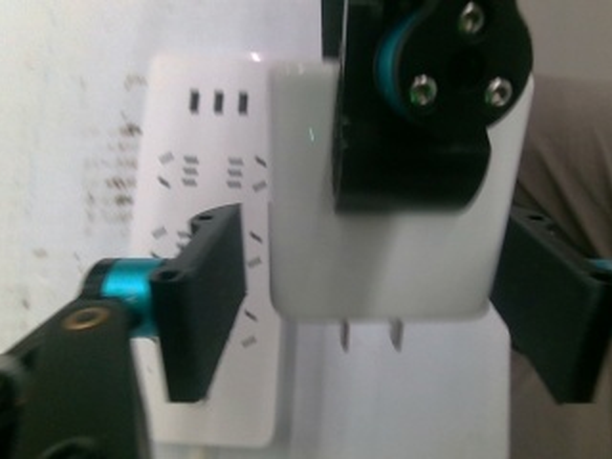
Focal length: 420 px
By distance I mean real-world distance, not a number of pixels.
- Distance (the spot at pixel (565, 387), the spot at pixel (261, 297)): 16.4 centimeters
- Distance (the spot at pixel (98, 268), the spot at pixel (305, 285)): 5.3 centimeters
- Distance (the spot at pixel (414, 261), the spot at pixel (295, 326)): 16.9 centimeters
- viewer distance to the spot at pixel (305, 285): 11.8 centimeters
- depth of the spot at pixel (98, 268): 8.9 centimeters
